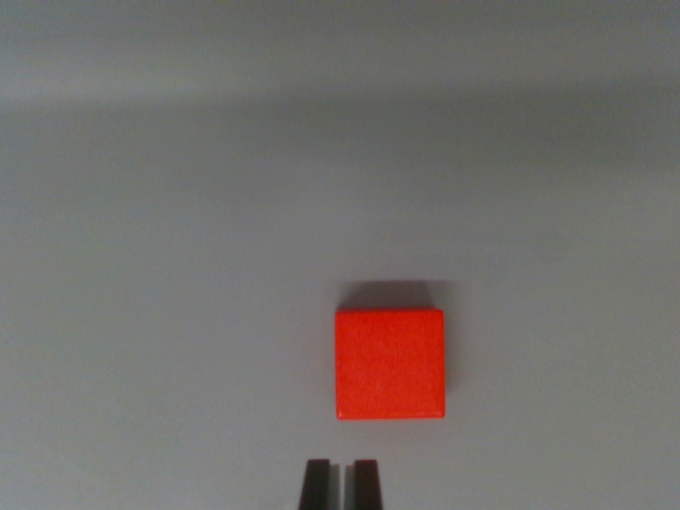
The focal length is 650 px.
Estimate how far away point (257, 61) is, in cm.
28.2
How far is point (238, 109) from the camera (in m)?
0.283
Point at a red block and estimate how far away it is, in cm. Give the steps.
Location: (390, 376)
Edge pixels: (336, 364), (445, 363)
Span in pixels = √((445 − 336)² + (364 − 363)²) = 109 px
Physical span ≈ 4.4 cm
Depth = focal length × physical span ÷ span in pixels = 650 × 4.4 ÷ 109 = 26.2 cm
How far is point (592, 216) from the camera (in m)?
0.285
